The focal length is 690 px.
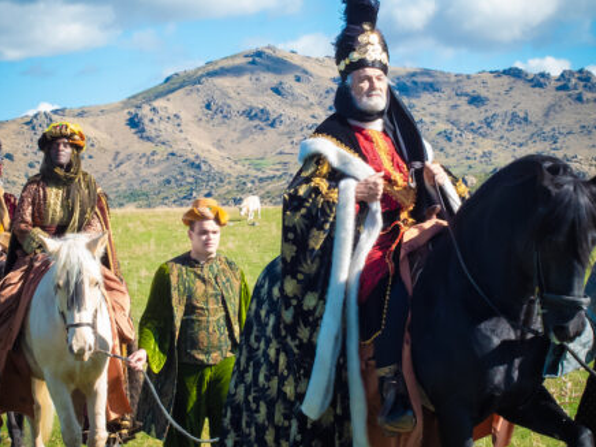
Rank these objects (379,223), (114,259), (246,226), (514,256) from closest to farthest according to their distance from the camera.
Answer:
(514,256), (379,223), (114,259), (246,226)

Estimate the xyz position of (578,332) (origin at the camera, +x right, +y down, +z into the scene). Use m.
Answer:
(1.46, 0.57, 3.58)

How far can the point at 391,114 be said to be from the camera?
5.26 meters

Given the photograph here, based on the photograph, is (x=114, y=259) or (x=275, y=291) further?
(x=114, y=259)

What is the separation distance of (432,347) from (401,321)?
0.28 meters

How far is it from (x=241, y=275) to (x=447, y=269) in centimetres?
317

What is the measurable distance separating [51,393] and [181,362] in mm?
1346

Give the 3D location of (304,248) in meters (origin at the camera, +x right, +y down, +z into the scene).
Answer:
(0.04, 0.17, 4.72)

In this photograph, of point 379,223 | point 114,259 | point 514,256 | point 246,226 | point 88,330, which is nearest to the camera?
point 514,256

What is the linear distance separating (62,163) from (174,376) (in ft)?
9.68

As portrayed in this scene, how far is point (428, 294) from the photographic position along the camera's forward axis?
4.28 m

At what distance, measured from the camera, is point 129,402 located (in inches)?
284

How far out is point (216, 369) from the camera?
22.1 feet

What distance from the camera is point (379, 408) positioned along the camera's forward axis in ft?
14.8

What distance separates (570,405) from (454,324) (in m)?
5.86

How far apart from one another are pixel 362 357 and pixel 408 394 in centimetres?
47

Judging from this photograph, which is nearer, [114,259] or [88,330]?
[88,330]

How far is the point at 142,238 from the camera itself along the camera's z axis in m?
28.1

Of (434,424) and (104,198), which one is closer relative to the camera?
(434,424)

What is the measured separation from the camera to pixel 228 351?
6744 mm

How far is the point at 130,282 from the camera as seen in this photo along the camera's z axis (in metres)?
20.9

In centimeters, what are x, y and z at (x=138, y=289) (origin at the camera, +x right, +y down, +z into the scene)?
(-466, 192, 2006)

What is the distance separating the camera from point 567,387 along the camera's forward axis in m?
9.83
